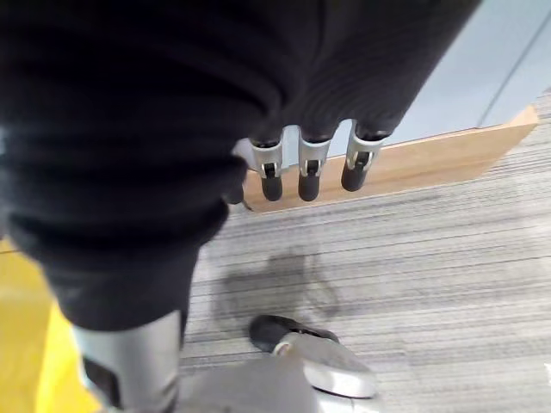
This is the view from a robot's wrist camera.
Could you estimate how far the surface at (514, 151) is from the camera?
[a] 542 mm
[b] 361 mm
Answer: a
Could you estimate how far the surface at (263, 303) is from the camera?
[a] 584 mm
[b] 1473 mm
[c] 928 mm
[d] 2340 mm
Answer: a
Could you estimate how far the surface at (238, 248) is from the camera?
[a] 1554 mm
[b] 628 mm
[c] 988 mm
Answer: b
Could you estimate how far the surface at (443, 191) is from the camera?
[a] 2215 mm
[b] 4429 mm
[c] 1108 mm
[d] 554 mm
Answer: d
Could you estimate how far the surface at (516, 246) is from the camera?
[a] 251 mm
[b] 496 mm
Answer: b
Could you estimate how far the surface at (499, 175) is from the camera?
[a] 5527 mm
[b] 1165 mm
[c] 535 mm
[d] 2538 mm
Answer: c
